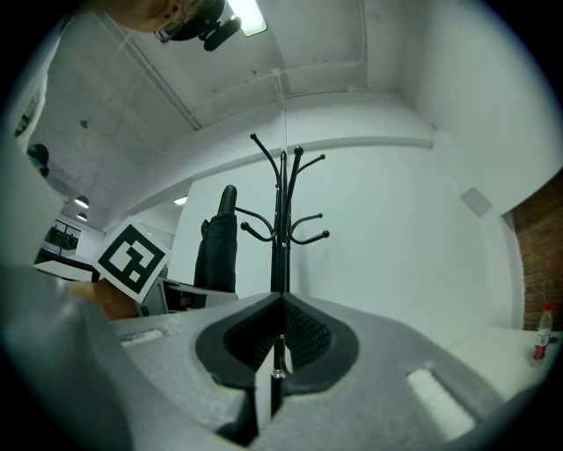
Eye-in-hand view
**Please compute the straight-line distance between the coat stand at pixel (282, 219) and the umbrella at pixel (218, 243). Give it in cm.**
roughly 23.0 centimetres

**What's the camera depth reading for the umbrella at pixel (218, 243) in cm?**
roughly 19.8 centimetres

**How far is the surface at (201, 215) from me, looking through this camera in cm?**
roughly 104.3 centimetres

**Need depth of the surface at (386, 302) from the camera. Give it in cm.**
roughly 47.5 centimetres

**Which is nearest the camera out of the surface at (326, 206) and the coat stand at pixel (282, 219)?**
the coat stand at pixel (282, 219)

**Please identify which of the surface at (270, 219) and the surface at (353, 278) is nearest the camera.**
the surface at (353, 278)

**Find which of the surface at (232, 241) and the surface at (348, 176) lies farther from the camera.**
the surface at (348, 176)

